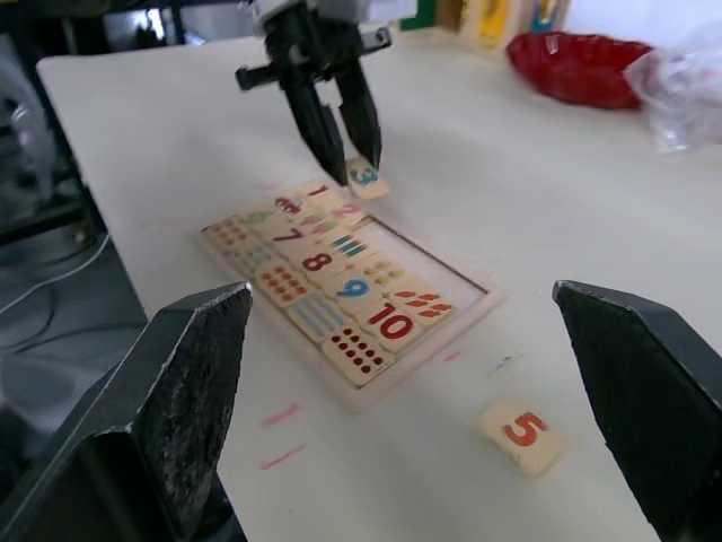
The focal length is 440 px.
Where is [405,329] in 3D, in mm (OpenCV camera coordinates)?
(28, 35, 260)

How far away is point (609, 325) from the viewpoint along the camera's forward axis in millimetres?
80

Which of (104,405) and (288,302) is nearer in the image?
(104,405)

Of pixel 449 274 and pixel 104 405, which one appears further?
pixel 449 274

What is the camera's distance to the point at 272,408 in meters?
0.222

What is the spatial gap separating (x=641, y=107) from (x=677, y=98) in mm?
48

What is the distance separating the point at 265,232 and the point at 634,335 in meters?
0.286

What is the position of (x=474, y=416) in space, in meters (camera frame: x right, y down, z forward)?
(0.059, 0.074, 0.220)

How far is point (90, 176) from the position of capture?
398 mm

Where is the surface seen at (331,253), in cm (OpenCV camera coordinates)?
(-1.9, -1.1, 31.1)

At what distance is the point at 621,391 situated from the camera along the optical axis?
3.02 inches

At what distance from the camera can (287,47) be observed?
0.893 feet

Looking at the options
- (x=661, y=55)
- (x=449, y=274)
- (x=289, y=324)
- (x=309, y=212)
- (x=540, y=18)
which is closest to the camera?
(x=289, y=324)

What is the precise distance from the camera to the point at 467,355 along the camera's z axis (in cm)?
24.9

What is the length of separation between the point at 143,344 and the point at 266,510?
14.9 centimetres

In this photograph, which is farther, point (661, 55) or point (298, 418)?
point (661, 55)

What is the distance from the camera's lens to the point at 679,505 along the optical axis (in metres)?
0.064

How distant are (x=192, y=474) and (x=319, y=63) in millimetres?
263

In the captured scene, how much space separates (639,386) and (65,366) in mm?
468

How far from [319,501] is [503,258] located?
8.26 inches

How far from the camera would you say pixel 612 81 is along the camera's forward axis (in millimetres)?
498

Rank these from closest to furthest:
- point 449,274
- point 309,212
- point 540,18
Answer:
point 449,274 < point 309,212 < point 540,18

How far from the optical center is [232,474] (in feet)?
0.643
